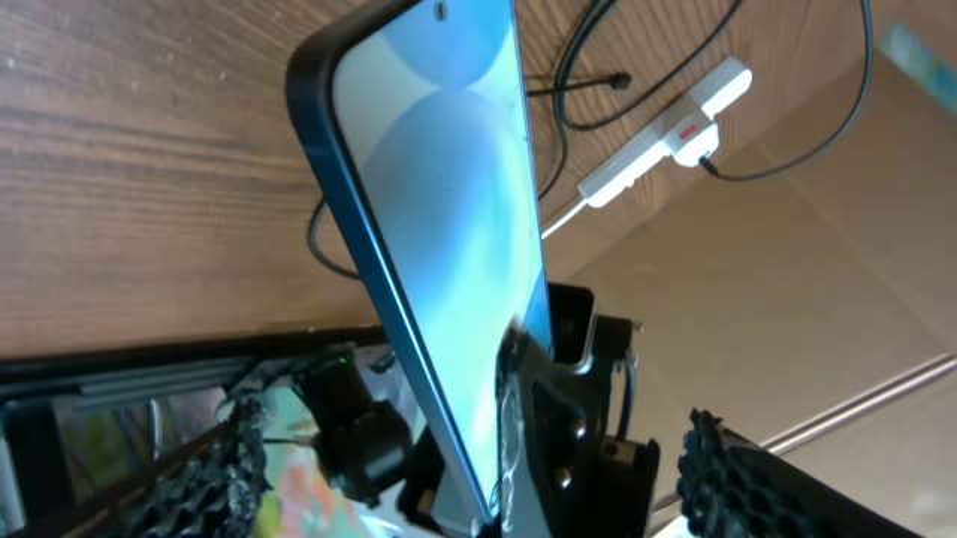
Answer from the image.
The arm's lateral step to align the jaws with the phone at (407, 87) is 1 centimeter left.
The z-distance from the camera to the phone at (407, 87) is 8 centimeters.
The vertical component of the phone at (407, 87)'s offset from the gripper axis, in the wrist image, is 6 centimeters up.
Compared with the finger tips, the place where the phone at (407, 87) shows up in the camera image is higher.
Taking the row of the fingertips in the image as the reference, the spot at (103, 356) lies above it.
